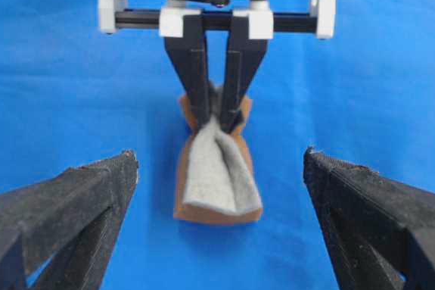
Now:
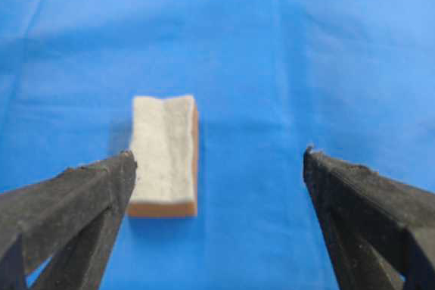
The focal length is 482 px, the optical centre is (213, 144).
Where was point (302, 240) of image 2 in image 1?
[317, 244]
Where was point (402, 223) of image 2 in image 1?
on the gripper
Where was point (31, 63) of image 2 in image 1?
[0, 22]
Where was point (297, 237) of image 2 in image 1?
[311, 241]
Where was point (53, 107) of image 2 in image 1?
[26, 77]
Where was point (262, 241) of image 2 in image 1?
[270, 245]
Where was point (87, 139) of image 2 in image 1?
[66, 117]
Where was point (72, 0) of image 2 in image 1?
out of view
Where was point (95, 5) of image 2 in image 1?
out of view
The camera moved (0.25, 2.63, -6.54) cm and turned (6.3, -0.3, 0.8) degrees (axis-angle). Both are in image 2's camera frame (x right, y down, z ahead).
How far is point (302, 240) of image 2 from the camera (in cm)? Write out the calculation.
In image 1: (317, 244)
Lens distortion: small
Without the rotation = (317, 244) rotated by (-6.3, 0.3, -0.8) degrees = (325, 299)
Shift in y = 299 - 240 = 59 px
Pixels from centre = 299 - 144 = 155 px
Depth = (focal length * move down - pixels from centre * move ahead) / shift = (482 * 2.63 - 155 * (-6.54)) / 59 = (1267.66 - (-1013.7)) / 59 = 2281.36 / 59 = 38.7 cm
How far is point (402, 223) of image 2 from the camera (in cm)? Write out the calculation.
In image 1: it moves with the camera, so can't triangulate
Depth by eye ~ 9.4 cm
